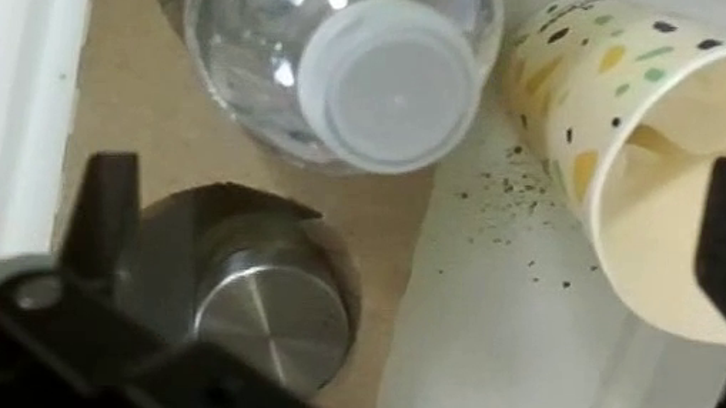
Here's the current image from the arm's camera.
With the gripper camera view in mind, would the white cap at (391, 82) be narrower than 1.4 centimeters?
Nope.
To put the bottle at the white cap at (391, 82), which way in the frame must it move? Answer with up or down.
Down.
